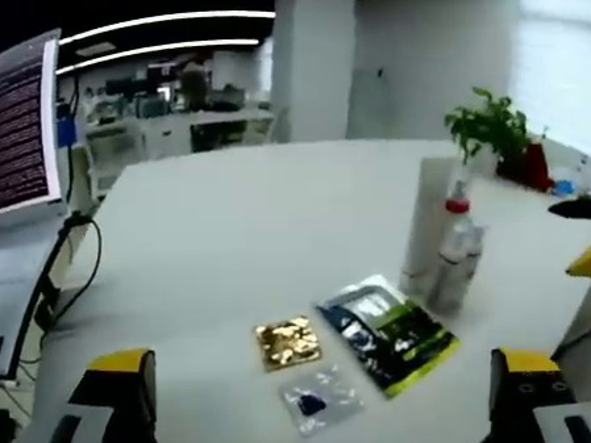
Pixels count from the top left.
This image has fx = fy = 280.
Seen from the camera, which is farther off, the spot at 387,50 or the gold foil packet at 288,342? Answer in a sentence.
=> Ranking the spot at 387,50 and the gold foil packet at 288,342 by depth, the farther comes out as the spot at 387,50.
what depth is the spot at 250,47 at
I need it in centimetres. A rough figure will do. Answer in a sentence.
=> Looking through the camera, the spot at 250,47 is about 516 centimetres away.
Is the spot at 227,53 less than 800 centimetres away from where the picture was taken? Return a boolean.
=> true
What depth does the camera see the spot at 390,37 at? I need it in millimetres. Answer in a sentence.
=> Looking through the camera, the spot at 390,37 is about 2849 millimetres away.
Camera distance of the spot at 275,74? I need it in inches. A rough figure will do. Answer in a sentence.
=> The camera is separated from the spot at 275,74 by 118 inches.
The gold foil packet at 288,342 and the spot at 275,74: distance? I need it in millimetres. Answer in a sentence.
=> The distance from the gold foil packet at 288,342 to the spot at 275,74 is 3298 millimetres.
